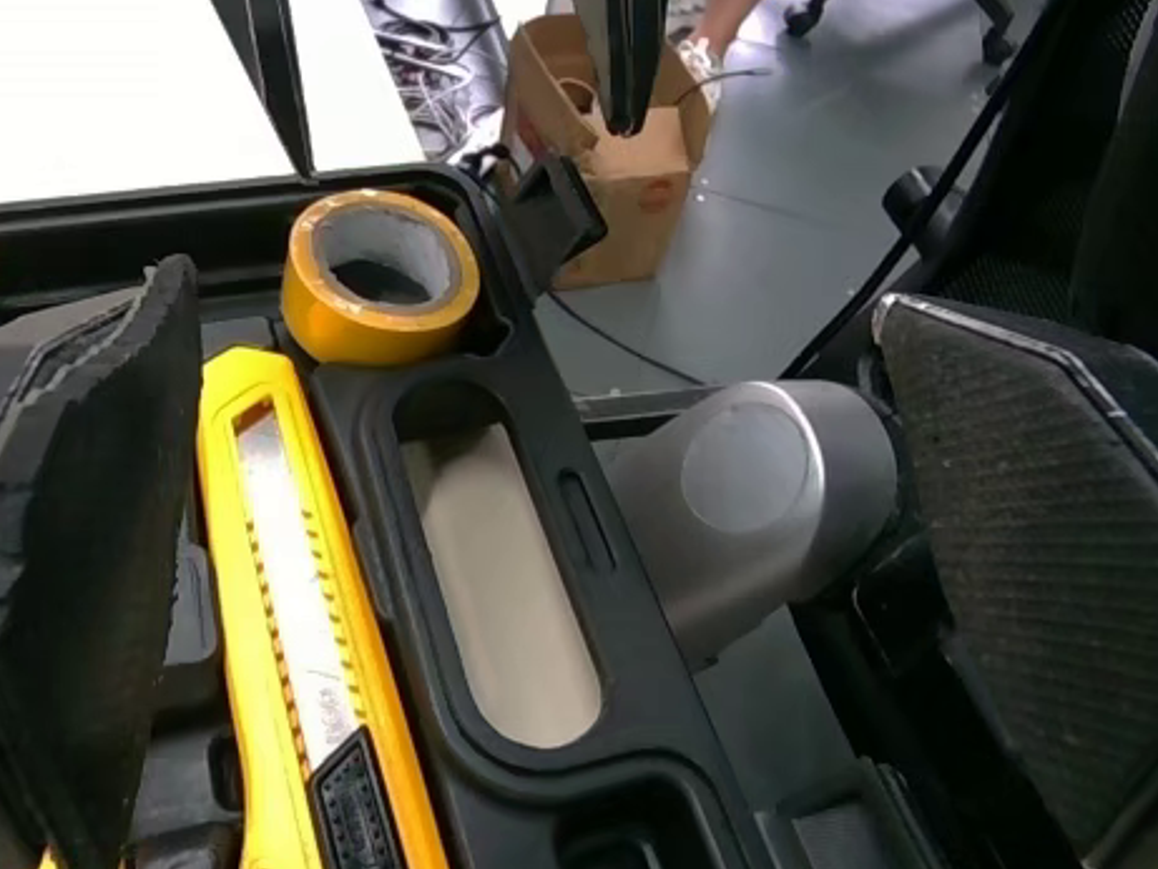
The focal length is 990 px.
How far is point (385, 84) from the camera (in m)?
0.377
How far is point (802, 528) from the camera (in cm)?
37.3
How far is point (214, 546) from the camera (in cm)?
21.0
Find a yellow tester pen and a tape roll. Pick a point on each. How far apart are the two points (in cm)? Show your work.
Yellow tester pen: pixel (337, 799), depth ≈ 17.9 cm
Tape roll: pixel (383, 272), depth ≈ 25.9 cm
Difference in the image plane ≈ 10.6 cm
Depth difference = 25.9 − 17.9 = 8.0 cm
Straight-line distance = √(difference in the image plane² + depth difference²) = √(10.6² + 8.0²) = 13.3 cm
